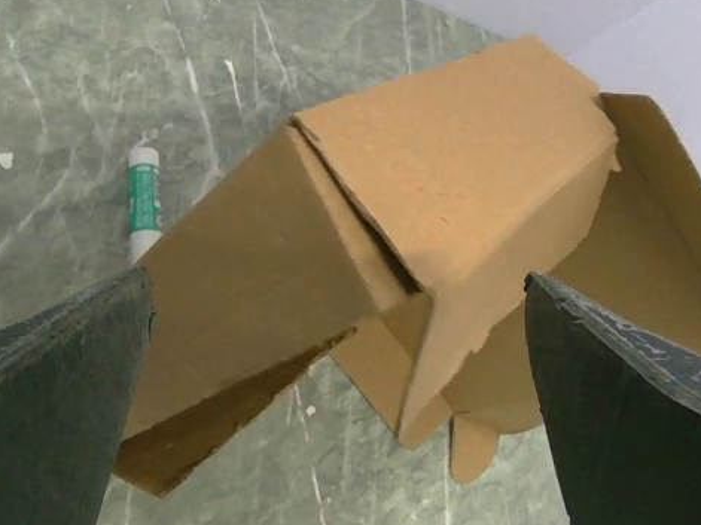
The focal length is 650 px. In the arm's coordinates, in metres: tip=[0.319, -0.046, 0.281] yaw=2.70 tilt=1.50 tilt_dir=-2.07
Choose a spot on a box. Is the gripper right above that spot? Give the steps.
Box: at (479, 174)
Going straight down, the gripper lands at: (8, 467)
Gap right in the picture ~ 0.059 m
Gap up in the picture ~ 0.062 m
Picture right, in the arm's axes = (cos(yaw), sin(yaw)) = (cos(2.70), sin(2.70)) = (-0.904, 0.427)
Picture up, in the arm's axes = (-sin(yaw), cos(yaw)) = (-0.427, -0.904)
Move = gap right * picture right + gap up * picture up = 0.059 * (-0.904, 0.427) + 0.062 * (-0.427, -0.904) = (-0.080, -0.031) m
Target = tip + move = (0.319, -0.046) + (-0.080, -0.031) = (0.239, -0.077) m
Length of the move = sqrt((-0.080)**2 + (-0.031)**2) = 0.086 m
Lined up (within 0.02 m)? 0.086 >= 0.02, so no
